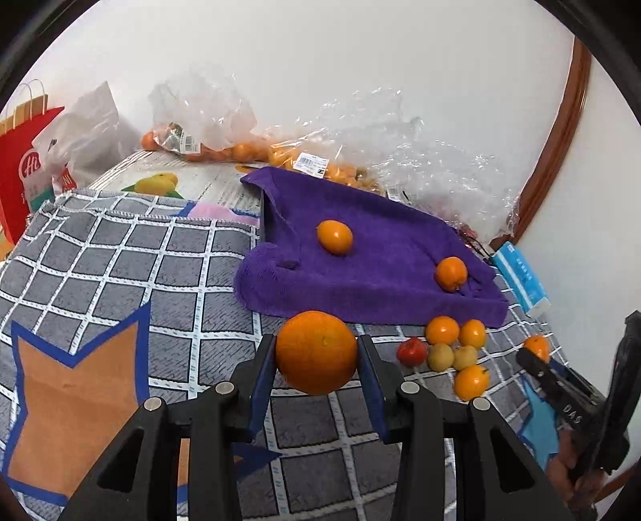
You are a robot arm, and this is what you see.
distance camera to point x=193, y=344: 0.138 m
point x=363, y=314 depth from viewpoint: 0.192 m
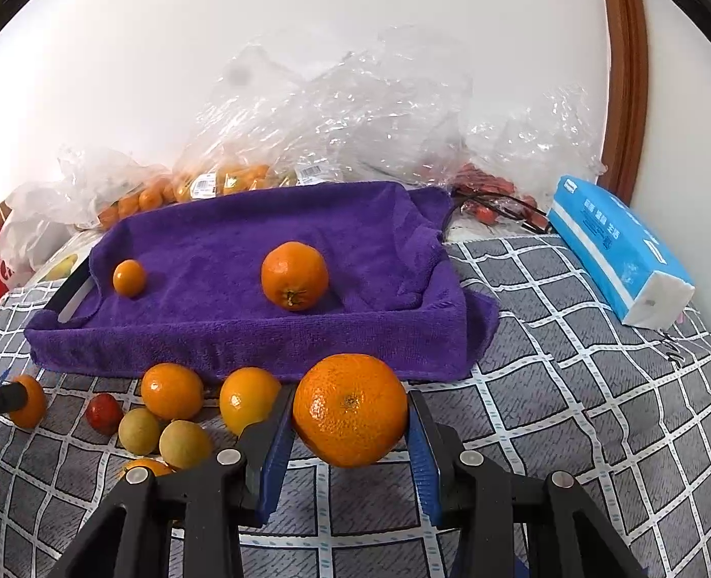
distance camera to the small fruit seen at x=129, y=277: 0.214 m
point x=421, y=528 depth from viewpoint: 0.097 m
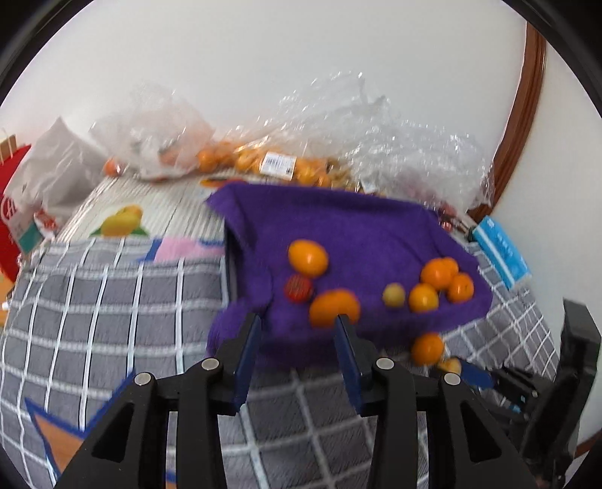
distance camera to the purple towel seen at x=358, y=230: 0.308 m
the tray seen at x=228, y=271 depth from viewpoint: 0.186 m
